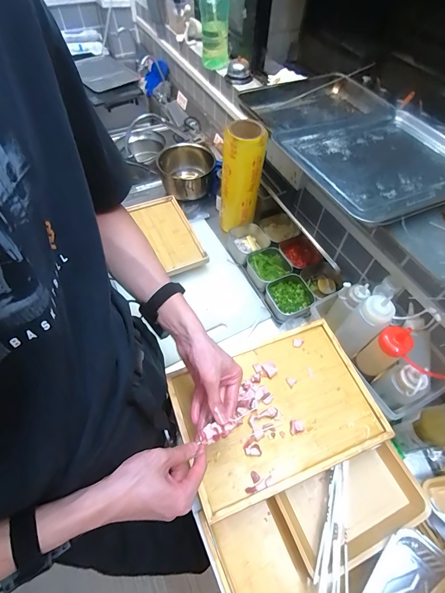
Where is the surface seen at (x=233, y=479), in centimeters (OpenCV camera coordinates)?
(1.8, 30.9, 51.8)

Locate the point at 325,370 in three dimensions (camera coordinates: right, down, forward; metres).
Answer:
(0.210, 0.151, 0.623)

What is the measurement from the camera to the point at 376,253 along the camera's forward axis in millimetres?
720

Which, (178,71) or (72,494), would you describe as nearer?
(72,494)

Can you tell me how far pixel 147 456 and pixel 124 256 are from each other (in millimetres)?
282

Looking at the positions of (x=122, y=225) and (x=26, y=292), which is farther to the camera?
(x=122, y=225)

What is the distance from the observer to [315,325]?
67.6cm

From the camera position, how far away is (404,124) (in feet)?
2.66

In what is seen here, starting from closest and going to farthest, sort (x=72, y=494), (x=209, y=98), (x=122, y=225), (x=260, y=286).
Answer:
1. (x=72, y=494)
2. (x=122, y=225)
3. (x=260, y=286)
4. (x=209, y=98)

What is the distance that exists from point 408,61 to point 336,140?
5.499 ft

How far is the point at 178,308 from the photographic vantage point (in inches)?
18.93

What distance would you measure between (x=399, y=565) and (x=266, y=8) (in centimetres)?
143.6

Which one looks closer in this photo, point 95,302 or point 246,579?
point 95,302

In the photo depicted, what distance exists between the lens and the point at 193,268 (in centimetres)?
85.0

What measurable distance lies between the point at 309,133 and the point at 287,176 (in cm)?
16.3

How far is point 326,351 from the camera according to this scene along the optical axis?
25.34 inches

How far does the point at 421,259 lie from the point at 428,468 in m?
0.43

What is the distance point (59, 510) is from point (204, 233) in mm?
775

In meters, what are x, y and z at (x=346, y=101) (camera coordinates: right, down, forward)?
(0.377, -0.594, 0.931)

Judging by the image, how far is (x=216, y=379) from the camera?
460 mm

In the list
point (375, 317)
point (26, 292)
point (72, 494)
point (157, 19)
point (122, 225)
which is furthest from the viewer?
point (157, 19)

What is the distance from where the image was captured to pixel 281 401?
58.8 centimetres

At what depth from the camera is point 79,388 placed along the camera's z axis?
31.9 cm
